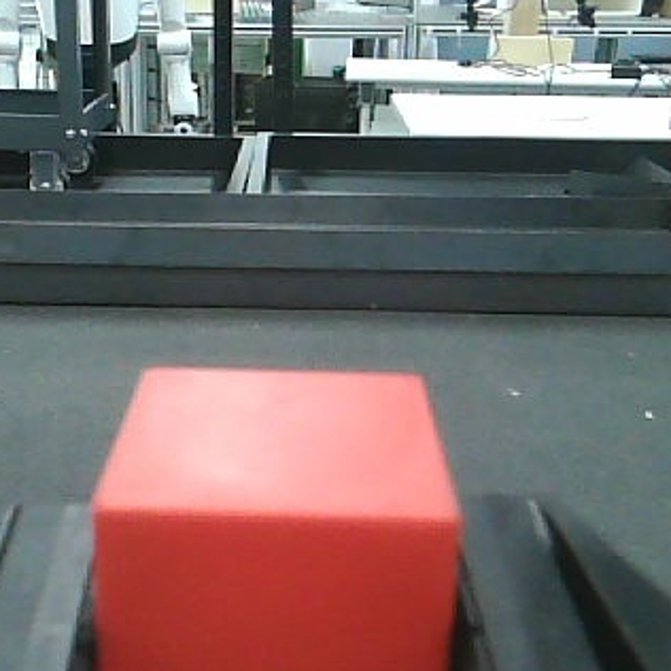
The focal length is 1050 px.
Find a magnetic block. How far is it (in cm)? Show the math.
Location: (277, 508)
Edges: (96, 584), (453, 594)
Apparent size = √((453 − 96)² + (594 − 584)²) = 357 px
True size ≈ 3.1 cm
Depth = focal length × true size ÷ apparent size = 1050 × 3.1 ÷ 357 = 9.1 cm
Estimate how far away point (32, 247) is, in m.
0.952
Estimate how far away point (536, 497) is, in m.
0.646
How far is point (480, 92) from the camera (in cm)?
272.7
